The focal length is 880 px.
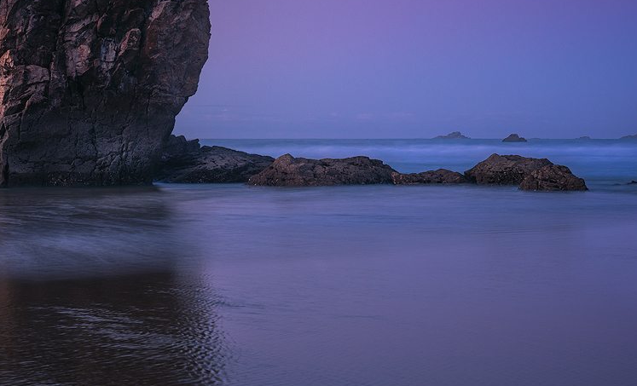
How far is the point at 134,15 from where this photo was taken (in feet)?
94.4

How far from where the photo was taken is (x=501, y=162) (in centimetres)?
3256

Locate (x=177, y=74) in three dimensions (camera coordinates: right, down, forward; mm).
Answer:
(-4865, -4096, 30001)

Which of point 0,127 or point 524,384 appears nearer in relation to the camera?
point 524,384

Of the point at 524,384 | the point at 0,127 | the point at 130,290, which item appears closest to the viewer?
the point at 524,384

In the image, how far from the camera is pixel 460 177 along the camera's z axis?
33083 millimetres

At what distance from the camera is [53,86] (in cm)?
2846

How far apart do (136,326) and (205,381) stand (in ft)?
6.42

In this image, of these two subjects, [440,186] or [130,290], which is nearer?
[130,290]

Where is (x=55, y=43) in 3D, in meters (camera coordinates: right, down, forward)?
(-8.81, -5.00, 28.86)

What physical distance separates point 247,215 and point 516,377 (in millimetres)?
14349

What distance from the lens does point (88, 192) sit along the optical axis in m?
26.7

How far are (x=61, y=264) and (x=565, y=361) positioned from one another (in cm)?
729

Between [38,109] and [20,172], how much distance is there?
7.24ft

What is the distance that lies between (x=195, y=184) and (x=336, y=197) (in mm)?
7994

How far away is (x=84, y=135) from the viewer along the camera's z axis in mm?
29550

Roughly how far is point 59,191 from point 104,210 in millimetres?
6874

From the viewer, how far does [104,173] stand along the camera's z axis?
98.7 feet

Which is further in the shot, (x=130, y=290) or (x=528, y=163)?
(x=528, y=163)

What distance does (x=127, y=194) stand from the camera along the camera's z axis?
85.4 feet

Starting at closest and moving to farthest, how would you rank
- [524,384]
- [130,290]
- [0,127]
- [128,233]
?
[524,384], [130,290], [128,233], [0,127]

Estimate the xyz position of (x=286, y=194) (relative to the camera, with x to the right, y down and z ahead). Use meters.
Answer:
(-1.03, 0.02, 27.47)

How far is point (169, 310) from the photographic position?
841 centimetres
